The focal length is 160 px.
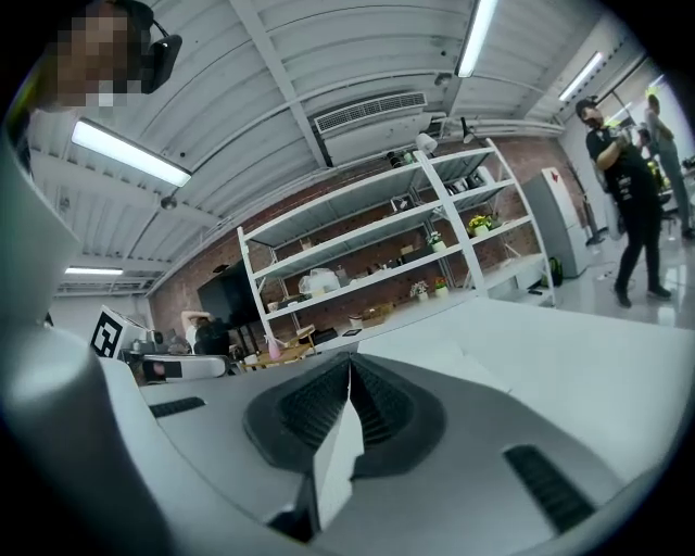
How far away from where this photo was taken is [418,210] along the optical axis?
1.308 metres

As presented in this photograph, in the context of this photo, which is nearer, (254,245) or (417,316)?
(417,316)

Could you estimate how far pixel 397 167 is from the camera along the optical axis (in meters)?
1.433

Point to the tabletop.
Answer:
(566, 358)

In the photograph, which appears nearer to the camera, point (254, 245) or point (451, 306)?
point (451, 306)

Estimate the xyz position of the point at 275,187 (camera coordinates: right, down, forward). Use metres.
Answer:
(-1.214, -1.414, 2.368)

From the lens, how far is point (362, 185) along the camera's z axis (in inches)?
54.78

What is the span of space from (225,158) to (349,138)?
1504 mm

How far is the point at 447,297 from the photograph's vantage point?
4.598 ft

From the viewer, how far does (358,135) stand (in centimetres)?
157.0

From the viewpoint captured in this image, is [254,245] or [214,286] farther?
[254,245]

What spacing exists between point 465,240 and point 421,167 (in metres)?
0.790

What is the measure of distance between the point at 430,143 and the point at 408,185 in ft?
1.695

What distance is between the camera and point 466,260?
1.249m

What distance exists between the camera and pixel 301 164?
211.2 centimetres

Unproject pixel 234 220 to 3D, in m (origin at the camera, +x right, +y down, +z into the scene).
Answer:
(-1.769, -0.810, 2.146)

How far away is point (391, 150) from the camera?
188.6 centimetres

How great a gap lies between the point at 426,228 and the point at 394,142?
1.252 m
